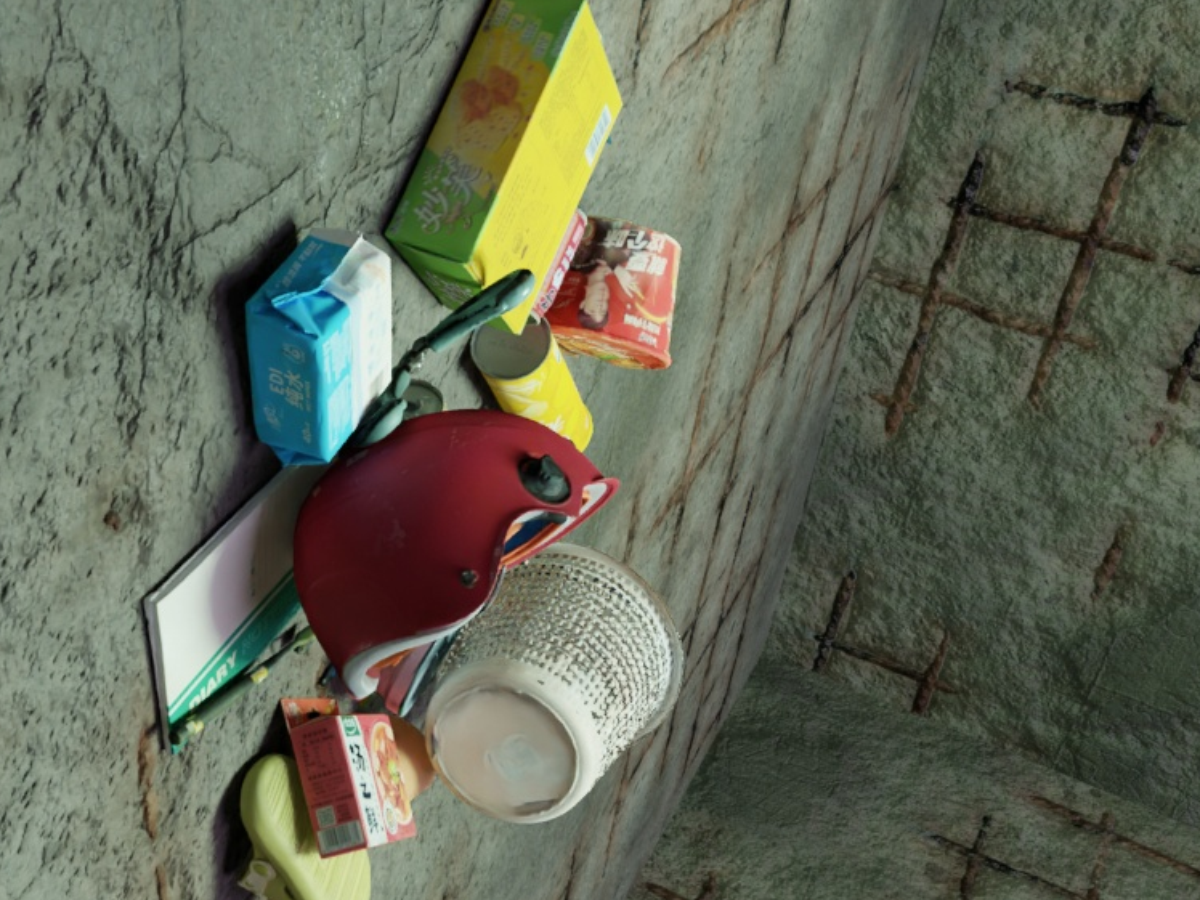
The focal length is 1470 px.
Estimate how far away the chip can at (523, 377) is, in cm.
130.6
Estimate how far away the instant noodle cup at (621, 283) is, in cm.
130.5
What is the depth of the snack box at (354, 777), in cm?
116.8
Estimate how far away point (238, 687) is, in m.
1.032
